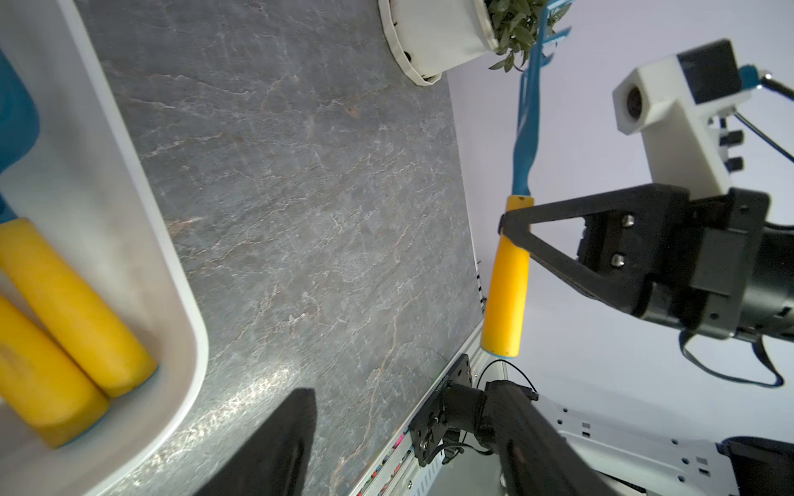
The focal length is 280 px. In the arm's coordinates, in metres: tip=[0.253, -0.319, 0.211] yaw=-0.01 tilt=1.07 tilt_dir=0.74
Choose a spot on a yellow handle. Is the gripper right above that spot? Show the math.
Yellow handle: pixel (508, 335)
Going straight down, the gripper lands at: (195, 345)
Gap right in the picture ≈ 0.087 m
Gap up in the picture ≈ 0.013 m
Picture right, in the arm's axes = (cos(yaw), sin(yaw)) = (cos(-0.01), sin(-0.01)) = (1.000, -0.010)
Picture up, in the arm's axes = (-sin(yaw), cos(yaw)) = (0.010, 1.000)
Move = gap right * picture right + gap up * picture up = 0.087 * (1.000, -0.010) + 0.013 * (0.010, 1.000) = (0.087, 0.012) m
Goal = tip + move = (0.253, -0.319) + (0.087, 0.012) = (0.340, -0.307) m
Length of the move = sqrt(0.087^2 + 0.012^2) = 0.088 m
Lined up (within 0.02 m)? 0.088 >= 0.02, so no
